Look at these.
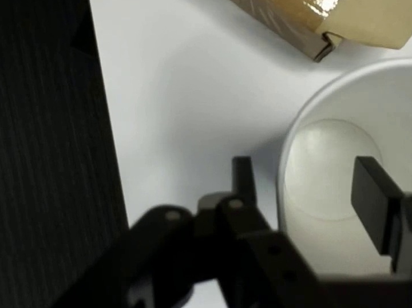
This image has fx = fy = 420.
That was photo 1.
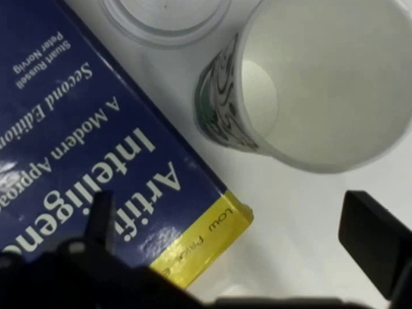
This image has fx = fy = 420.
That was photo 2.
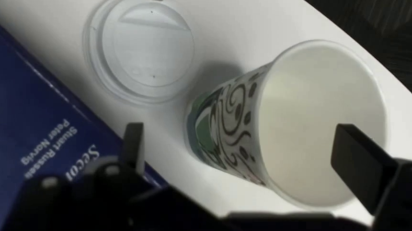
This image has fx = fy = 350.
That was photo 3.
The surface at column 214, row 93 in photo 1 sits 256 millimetres from the camera.
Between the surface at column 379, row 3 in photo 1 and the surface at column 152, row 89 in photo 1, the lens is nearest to the surface at column 379, row 3 in photo 1.
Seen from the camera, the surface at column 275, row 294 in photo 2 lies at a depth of 301 millimetres.
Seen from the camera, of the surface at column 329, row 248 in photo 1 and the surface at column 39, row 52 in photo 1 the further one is the surface at column 39, row 52 in photo 1.
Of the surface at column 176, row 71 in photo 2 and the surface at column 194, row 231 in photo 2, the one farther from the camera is the surface at column 176, row 71 in photo 2.
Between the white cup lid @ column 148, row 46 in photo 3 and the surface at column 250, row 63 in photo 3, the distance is 98 millimetres.
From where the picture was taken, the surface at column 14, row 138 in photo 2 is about 194 millimetres away.
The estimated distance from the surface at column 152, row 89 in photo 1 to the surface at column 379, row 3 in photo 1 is 136 millimetres.
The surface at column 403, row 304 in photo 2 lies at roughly 92 millimetres from the camera.
